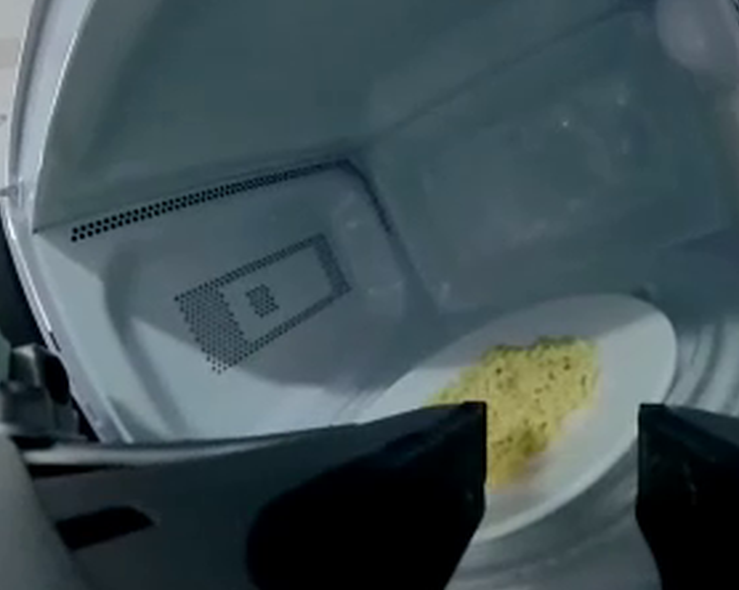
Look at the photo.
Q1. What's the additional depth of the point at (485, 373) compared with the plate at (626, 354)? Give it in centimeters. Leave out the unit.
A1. 5.8

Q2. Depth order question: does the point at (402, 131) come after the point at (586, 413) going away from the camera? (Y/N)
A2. Y

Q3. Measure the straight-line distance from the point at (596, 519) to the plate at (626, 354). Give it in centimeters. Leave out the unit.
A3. 6.5

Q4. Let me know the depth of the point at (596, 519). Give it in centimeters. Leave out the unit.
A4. 9.7

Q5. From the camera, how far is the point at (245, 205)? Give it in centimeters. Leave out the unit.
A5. 29.9

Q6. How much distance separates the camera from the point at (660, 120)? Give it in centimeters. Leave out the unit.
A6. 20.4

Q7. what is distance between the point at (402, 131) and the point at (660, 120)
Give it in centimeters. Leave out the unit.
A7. 21.7

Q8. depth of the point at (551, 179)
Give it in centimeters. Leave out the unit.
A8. 28.0

